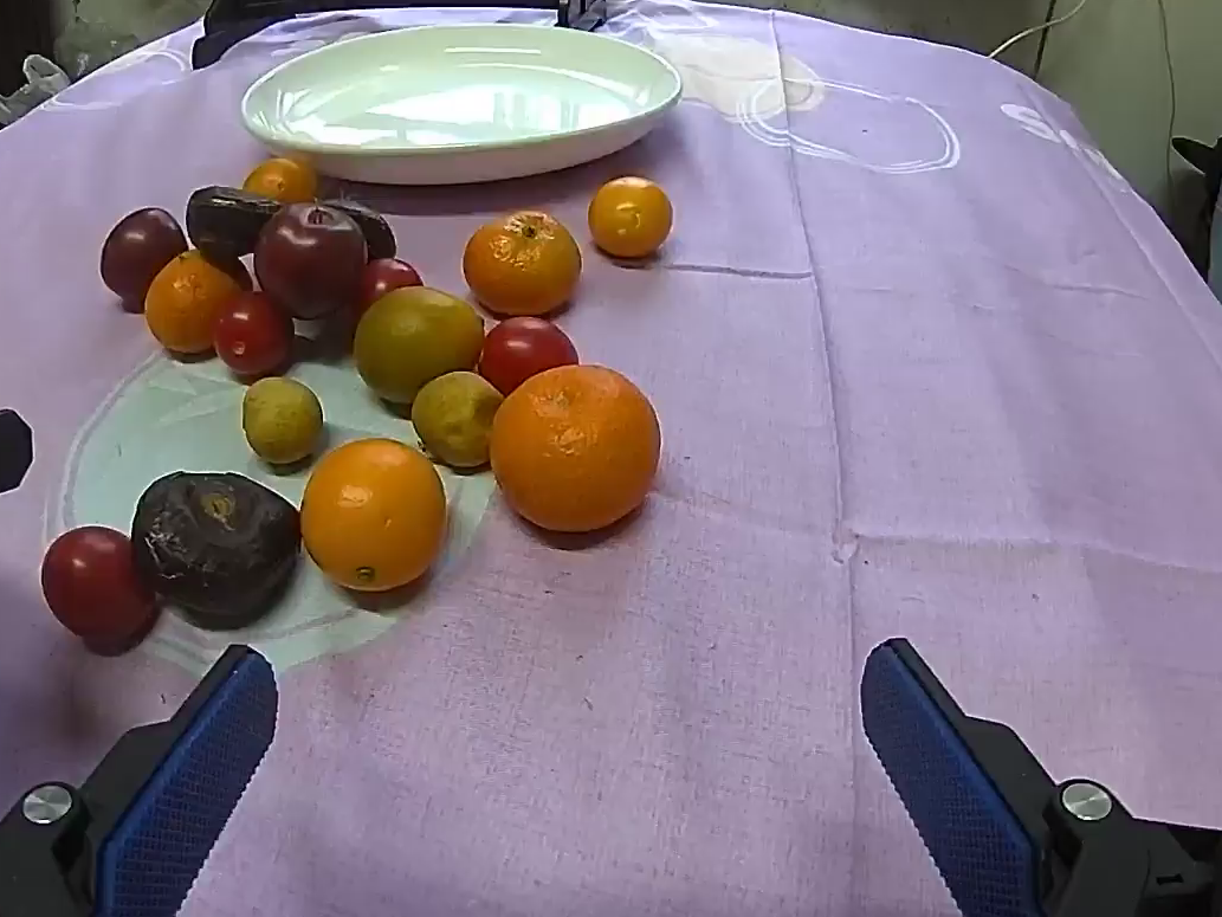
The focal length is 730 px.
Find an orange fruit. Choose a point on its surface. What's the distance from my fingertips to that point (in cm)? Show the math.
Where the fingertips would meet: at (579, 644), depth ~ 12.9 cm
Orange fruit: at (579, 436), depth ~ 17.9 cm
Forward = object depth - fingertip depth = 17.9 - 12.9 = 5.0 cm
Right of the fingertips ~ 0.0 cm
Down from the fingertips ~ -3.8 cm
Distance = sqrt(forward**2 + right**2 + down**2) = sqrt(5.0**2 + 0.0**2 + (-3.8)**2) = 6.3 cm
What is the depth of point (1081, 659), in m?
0.162
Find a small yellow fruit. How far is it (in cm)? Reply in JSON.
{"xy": [283, 420], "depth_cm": 20.2}
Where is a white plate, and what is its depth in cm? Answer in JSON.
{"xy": [480, 99], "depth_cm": 42.4}
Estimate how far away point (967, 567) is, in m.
0.187
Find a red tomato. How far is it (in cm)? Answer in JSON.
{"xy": [98, 596], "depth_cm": 15.0}
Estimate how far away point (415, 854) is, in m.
0.135
